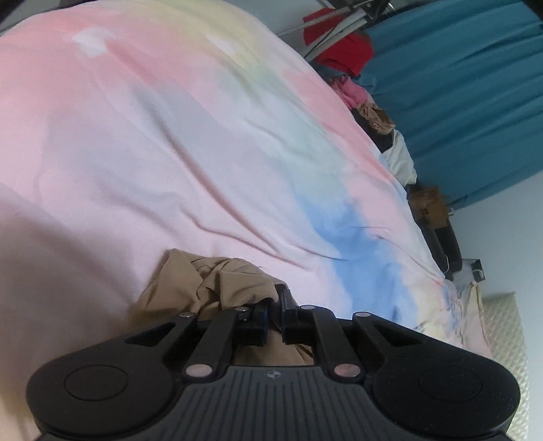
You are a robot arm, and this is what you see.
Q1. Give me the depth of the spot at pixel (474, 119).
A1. 116.2 cm

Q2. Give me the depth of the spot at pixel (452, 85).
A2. 106.1 cm

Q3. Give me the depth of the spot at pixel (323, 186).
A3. 31.2 cm

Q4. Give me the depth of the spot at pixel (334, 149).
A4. 36.9 cm

